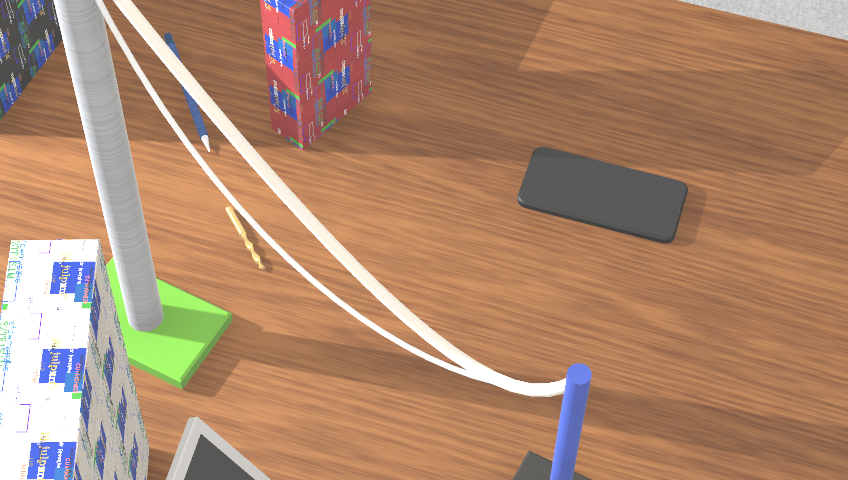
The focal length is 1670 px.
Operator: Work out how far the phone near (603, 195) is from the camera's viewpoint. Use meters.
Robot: 1.46 m.
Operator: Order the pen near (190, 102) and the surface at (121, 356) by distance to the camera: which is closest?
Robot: The surface at (121, 356).
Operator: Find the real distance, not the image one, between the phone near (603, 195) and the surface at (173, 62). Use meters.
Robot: 0.51 m.
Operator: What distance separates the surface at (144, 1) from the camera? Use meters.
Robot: 1.60 m.
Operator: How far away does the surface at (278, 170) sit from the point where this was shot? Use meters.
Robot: 1.48 m.
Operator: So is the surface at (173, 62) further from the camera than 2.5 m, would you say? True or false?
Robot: False.
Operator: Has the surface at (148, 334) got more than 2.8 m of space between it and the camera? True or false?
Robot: False.
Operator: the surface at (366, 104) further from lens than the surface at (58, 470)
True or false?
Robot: True.
